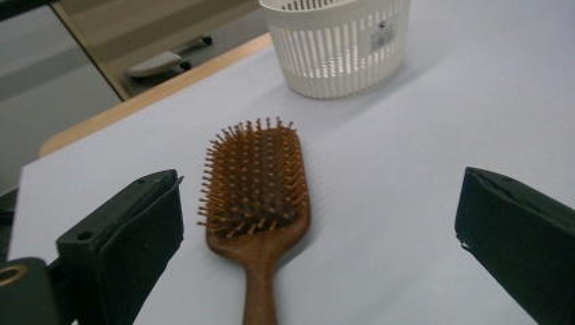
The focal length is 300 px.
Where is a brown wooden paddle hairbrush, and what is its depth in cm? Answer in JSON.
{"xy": [254, 210], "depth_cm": 21.6}
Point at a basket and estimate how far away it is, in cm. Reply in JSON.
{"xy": [338, 37], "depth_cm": 27.0}
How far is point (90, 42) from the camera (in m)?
1.16
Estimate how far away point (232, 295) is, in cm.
20.1
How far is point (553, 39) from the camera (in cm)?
31.2
